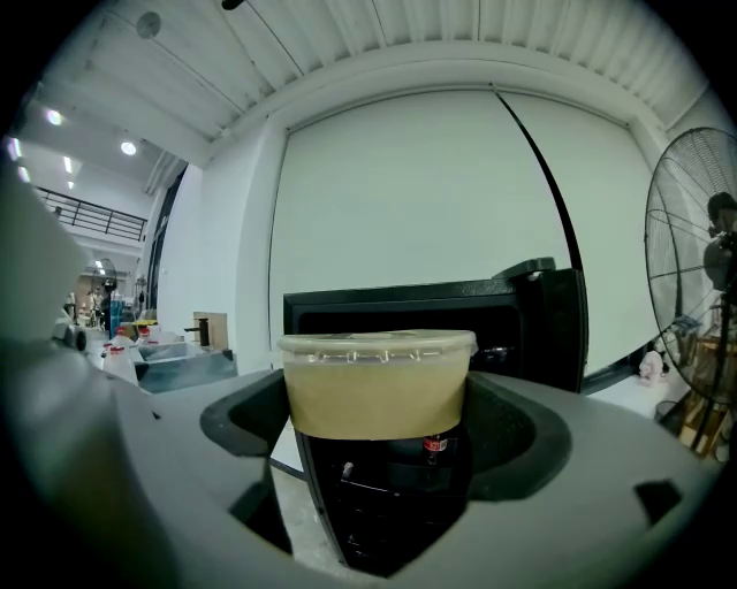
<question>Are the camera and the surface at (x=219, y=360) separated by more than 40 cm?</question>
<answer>Yes.</answer>
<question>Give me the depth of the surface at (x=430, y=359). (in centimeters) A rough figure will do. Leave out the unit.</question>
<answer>8</answer>
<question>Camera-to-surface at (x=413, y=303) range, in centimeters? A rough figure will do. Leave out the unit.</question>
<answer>21</answer>
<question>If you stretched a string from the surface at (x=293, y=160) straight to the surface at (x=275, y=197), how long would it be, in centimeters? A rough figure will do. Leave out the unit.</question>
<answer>35</answer>
